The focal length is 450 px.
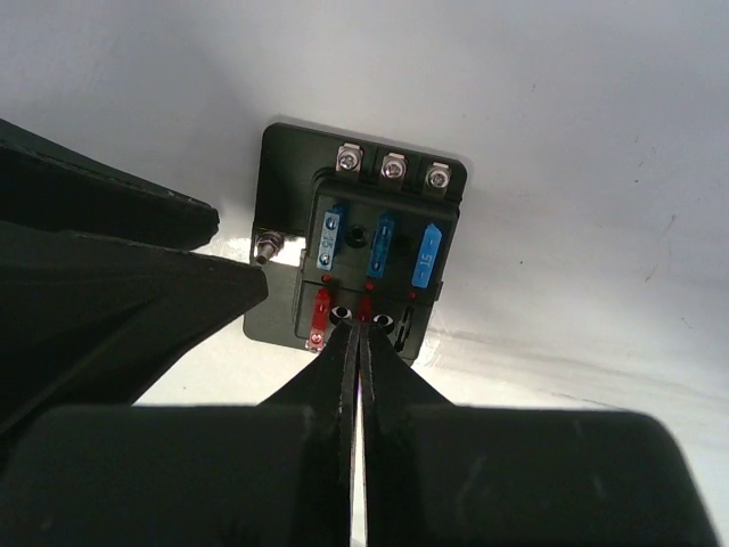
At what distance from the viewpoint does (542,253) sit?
0.164 meters

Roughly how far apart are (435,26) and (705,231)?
0.118 meters

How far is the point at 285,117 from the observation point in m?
0.151

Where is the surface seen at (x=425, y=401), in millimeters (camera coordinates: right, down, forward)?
(10, 23, 81)

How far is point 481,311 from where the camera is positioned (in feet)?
0.576

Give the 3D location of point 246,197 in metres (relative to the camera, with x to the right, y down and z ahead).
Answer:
(-0.044, -0.029, 0.163)

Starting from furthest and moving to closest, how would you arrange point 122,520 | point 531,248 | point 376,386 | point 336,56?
point 531,248 → point 336,56 → point 376,386 → point 122,520

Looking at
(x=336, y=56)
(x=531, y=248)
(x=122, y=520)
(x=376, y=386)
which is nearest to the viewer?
(x=122, y=520)

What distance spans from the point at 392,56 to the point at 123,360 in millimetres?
117

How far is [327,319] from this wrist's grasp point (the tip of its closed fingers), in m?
0.012

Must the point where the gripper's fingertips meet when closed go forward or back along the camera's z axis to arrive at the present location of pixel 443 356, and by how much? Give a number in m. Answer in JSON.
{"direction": "forward", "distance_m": 0.036}

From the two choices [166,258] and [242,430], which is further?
[166,258]

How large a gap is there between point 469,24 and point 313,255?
0.286ft

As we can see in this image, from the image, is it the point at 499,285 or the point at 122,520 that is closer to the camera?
the point at 122,520

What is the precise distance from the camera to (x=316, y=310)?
15.4 centimetres

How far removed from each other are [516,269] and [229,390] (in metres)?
0.133

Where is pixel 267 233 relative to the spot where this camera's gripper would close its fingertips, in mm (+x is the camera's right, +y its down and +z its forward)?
(-31, -34, 12)

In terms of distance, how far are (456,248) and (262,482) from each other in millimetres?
144

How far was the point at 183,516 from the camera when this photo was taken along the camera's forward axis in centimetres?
2.9

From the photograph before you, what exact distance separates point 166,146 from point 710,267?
0.661 feet

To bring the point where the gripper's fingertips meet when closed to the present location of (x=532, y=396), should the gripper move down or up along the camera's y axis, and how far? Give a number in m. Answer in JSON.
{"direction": "down", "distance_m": 0.033}

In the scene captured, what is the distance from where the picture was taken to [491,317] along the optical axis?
0.176 meters

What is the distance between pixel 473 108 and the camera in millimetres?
146

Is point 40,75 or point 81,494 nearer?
point 81,494

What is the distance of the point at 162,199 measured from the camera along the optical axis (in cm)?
13.3

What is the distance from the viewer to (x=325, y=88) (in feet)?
0.481

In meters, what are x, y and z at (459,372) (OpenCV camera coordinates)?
(0.038, 0.040, 0.187)
